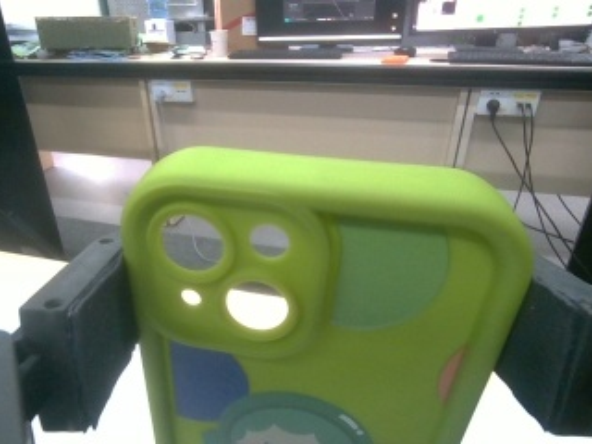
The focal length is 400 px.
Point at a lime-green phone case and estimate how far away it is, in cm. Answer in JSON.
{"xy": [382, 289], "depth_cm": 7.7}
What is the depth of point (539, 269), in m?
0.079
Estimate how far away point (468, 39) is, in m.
1.550
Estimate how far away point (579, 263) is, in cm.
115.9
